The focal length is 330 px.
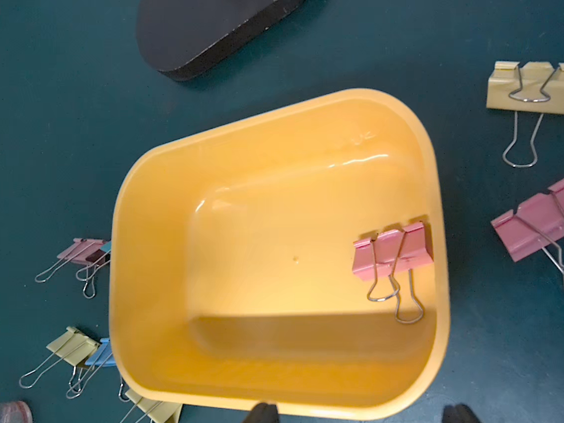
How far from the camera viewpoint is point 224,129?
0.244 metres

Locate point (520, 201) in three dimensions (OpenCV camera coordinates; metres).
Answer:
(0.152, -0.006, 0.188)

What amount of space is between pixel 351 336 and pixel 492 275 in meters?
0.105

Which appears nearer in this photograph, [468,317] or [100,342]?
[468,317]

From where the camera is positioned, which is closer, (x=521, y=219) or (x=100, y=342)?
(x=521, y=219)

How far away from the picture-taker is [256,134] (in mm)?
239

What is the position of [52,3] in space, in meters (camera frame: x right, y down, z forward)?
(-0.308, -0.266, 0.559)

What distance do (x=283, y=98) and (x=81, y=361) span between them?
326 millimetres

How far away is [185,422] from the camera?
0.308 meters

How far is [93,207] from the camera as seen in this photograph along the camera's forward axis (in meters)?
0.431

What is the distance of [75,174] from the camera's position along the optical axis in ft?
1.519

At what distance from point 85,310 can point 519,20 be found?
1.564 feet

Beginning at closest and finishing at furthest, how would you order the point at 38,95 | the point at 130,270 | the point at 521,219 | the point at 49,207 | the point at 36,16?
the point at 521,219 < the point at 130,270 < the point at 49,207 < the point at 38,95 < the point at 36,16

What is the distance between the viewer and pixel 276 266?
10.98 inches

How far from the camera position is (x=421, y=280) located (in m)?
0.212

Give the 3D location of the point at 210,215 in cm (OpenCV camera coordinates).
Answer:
(-6.1, 0.5, 32.8)

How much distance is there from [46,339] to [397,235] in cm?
42.9

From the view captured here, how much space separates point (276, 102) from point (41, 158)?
0.359m

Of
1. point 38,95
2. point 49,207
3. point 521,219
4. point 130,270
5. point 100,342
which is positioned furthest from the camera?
point 38,95

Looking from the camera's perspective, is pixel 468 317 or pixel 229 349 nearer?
pixel 468 317

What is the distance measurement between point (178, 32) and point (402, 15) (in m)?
0.221

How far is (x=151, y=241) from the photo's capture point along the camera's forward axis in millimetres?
301

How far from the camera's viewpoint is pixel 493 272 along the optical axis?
190 mm
